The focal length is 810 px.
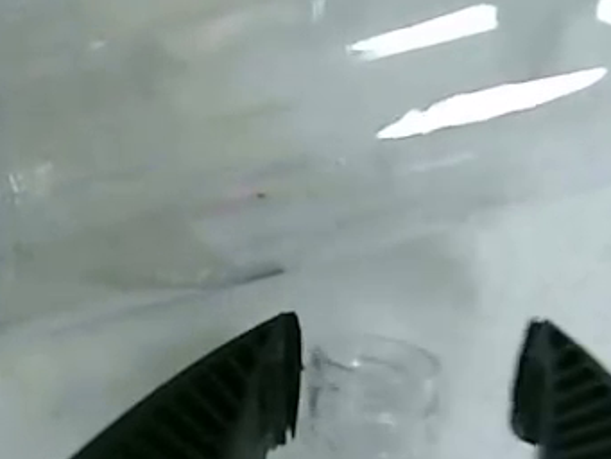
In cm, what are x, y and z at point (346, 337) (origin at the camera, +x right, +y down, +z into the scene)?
(0.7, 1.9, 13.9)

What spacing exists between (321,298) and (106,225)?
0.038m

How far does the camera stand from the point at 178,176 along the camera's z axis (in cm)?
13.7

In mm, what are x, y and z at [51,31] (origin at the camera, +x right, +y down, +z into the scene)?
(-41, -32, 135)

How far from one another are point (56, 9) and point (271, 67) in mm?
35

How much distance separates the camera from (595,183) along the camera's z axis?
5.47 inches

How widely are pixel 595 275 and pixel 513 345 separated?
0.019 m

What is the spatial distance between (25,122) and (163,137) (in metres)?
0.022

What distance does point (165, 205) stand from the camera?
5.41 inches

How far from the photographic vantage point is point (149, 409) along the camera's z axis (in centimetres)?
11.1

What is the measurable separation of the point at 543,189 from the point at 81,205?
78mm

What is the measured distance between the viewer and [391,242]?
5.50 inches

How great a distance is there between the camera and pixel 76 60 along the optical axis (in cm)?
13.5

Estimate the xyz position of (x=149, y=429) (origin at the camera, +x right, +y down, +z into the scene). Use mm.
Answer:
(-21, 26, 107)

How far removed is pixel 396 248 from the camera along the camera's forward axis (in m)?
0.139

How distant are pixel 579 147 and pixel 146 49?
7.5 centimetres

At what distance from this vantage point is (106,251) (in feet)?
0.452

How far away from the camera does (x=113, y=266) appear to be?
138mm
